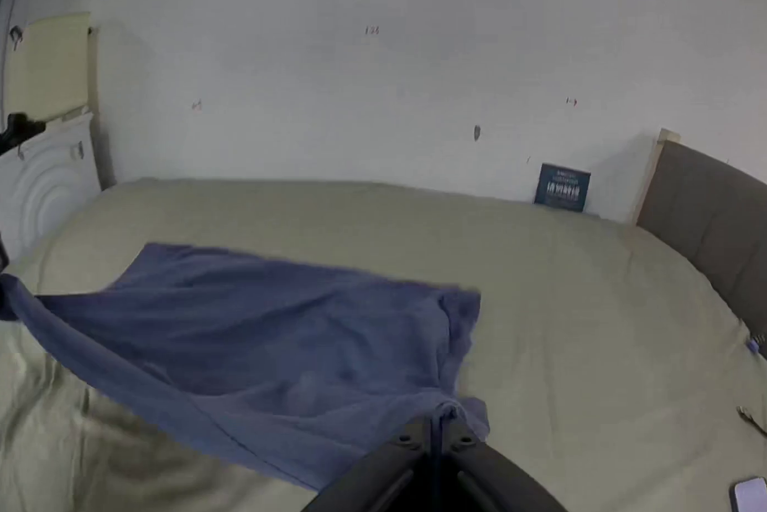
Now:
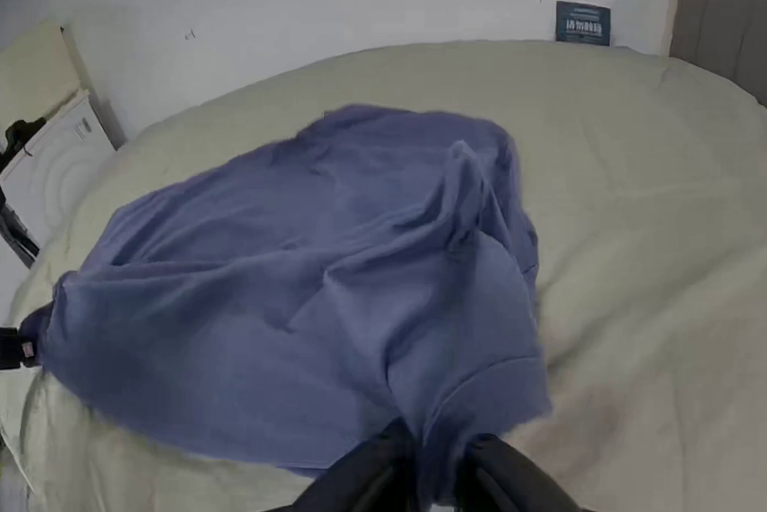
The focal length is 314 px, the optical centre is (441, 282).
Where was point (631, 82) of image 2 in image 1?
[596, 283]
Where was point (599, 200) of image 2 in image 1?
[541, 454]
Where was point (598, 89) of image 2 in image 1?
[564, 297]
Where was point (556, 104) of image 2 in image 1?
[524, 324]
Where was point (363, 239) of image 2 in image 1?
hidden
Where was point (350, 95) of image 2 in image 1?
[336, 262]
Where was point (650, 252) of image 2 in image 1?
[573, 503]
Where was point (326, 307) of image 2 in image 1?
out of view
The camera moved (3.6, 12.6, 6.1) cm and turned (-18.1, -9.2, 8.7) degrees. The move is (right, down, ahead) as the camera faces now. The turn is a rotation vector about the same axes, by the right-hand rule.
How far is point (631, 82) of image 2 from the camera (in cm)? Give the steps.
Match in image 1: (596, 283)
Lens distortion: too large to triangulate
Depth by eye ≈ 39.3 cm
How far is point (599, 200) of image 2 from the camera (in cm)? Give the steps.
Match in image 1: (541, 454)
Lens distortion: too large to triangulate
Depth by eye ≈ 22.8 cm
